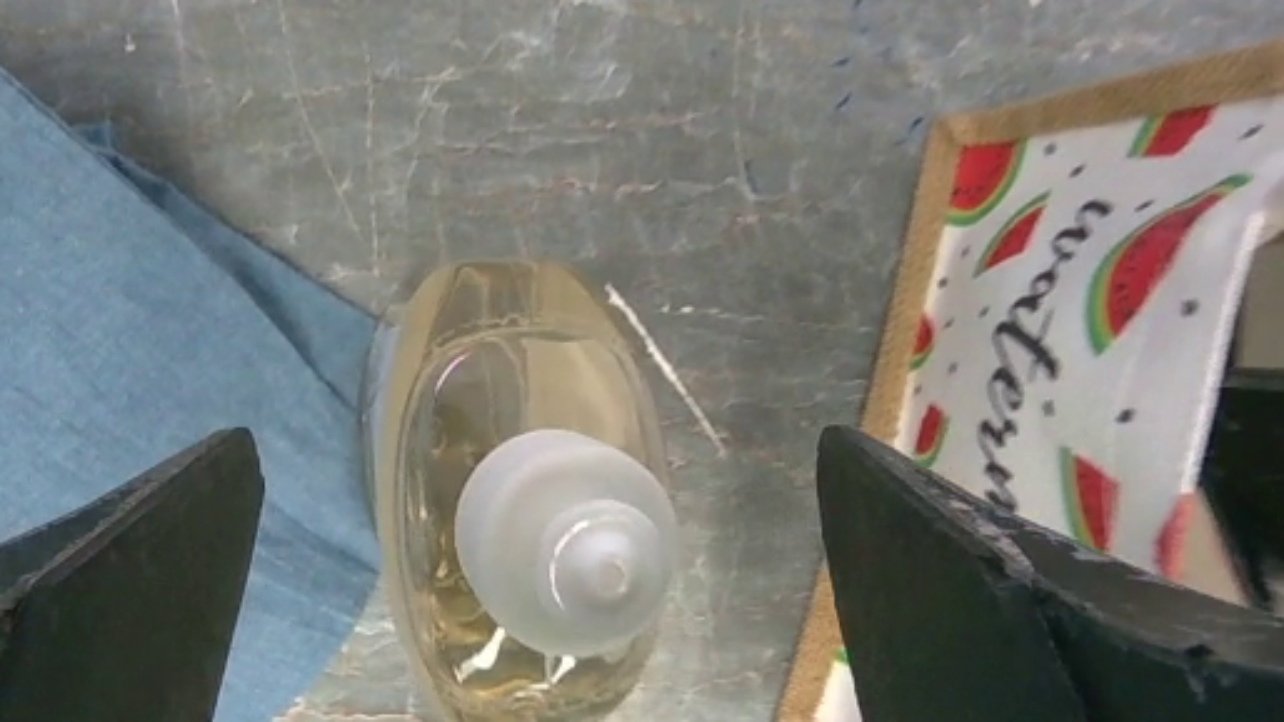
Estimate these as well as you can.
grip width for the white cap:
3.2 cm.
